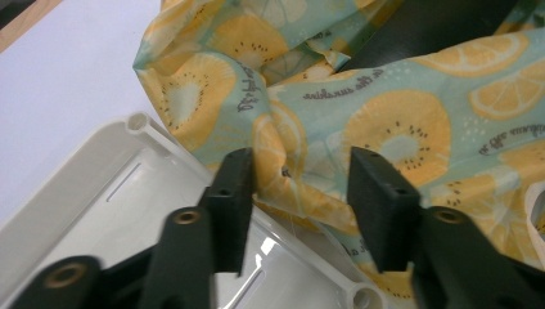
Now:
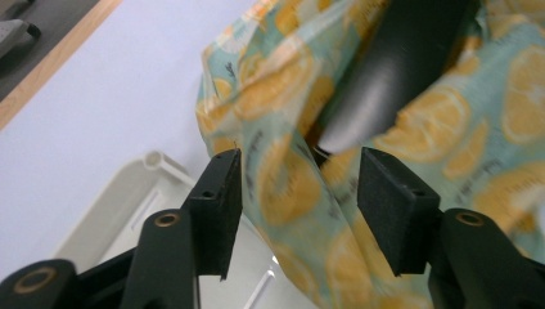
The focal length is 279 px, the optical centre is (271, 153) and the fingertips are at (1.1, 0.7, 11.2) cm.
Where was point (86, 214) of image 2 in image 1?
[53, 178]
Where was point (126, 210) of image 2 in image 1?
[102, 180]
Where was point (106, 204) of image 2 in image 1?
[77, 169]
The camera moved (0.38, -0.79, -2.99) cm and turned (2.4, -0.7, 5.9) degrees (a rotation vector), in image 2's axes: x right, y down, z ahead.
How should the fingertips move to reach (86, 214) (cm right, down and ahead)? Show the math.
Same point in image 1: (53, 178)
Lens distortion: small
Corrected for the turn = (53, 178) rotated by (-2.4, 0.7, -5.9) degrees = (61, 212)
Shift in x = 61 - 86 = -25 px
Pixels from centre = 61 - 271 = -210 px
Depth = (focal length * move right - pixels from centre * move ahead) / shift = (279 * 0.38 - (-210) * (-2.99)) / (-25) = (106.02 - 627.9) / (-25) = -521.88 / (-25) = 20.9 cm
Right of the camera = (x - centre x) * depth / focal length = (86 - 271) * 20.9 / 279 = -13.9 cm
Down from the camera = (y - centre y) * depth / focal length = (214 - 153) * 20.9 / 279 = 4.6 cm
Offset = (right, down, depth) - fingertips = (-13.9, 4.6, 20.9) - (1.1, 0.7, 11.2) = (-15.0, 3.9, 9.7) cm
Would the fingertips close on that exact spot? no
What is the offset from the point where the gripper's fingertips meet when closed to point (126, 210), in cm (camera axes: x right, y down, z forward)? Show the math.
Same point in image 1: (102, 180)
Lens distortion: small
Corrected for the turn = (102, 180) rotated by (-2.4, 0.7, -5.9) degrees = (110, 209)
Shift in x = 110 - 126 = -16 px
Pixels from centre = 110 - 271 = -161 px
Depth = (focal length * move right - pixels from centre * move ahead) / shift = (279 * 0.38 - (-161) * (-2.99)) / (-16) = (106.02 - 481.39) / (-16) = -375.37 / (-16) = 23.5 cm
Right of the camera = (x - centre x) * depth / focal length = (126 - 271) * 23.5 / 279 = -12.2 cm
Down from the camera = (y - centre y) * depth / focal length = (210 - 153) * 23.5 / 279 = 4.8 cm
Offset = (right, down, depth) - fingertips = (-12.2, 4.8, 23.5) - (1.1, 0.7, 11.2) = (-13.3, 4.1, 12.3) cm
Would the fingertips close on that exact spot? no
